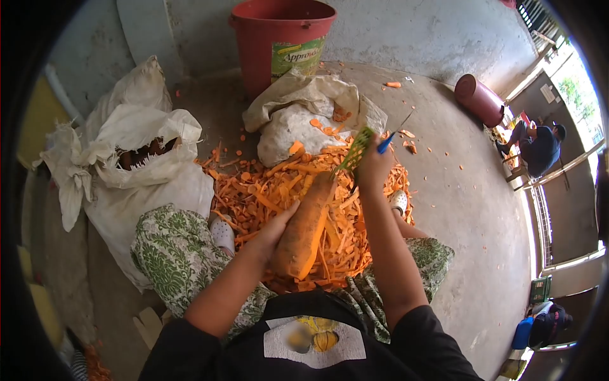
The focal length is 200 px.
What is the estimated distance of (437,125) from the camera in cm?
123.0

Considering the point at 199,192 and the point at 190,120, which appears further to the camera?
the point at 199,192

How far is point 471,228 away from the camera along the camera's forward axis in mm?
1011

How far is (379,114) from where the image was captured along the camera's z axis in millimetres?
789

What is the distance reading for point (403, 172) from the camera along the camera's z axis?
0.93 m

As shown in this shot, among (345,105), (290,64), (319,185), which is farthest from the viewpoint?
(345,105)

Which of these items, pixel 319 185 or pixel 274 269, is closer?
pixel 274 269

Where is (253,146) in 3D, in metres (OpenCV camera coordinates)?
(-0.275, -0.230, 0.859)

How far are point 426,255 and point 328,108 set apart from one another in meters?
0.73

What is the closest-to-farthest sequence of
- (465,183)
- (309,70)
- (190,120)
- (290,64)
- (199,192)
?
1. (190,120)
2. (199,192)
3. (290,64)
4. (309,70)
5. (465,183)

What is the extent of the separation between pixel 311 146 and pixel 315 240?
0.52 meters

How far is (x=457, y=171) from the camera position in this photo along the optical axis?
1113 mm

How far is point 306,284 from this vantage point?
1.714 feet

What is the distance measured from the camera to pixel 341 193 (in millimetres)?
617

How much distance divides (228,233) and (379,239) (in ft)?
1.82

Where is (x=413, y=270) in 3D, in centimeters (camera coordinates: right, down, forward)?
(16.7, 12.3, 27.5)

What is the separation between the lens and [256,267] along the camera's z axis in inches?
11.57

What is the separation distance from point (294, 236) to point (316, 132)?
1.946 feet

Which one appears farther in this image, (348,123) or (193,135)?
(348,123)

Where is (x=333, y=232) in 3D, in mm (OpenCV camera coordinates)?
(60, 103, 553)

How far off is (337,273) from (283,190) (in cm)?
32.1

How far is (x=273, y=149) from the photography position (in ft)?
2.31

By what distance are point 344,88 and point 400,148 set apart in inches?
19.25
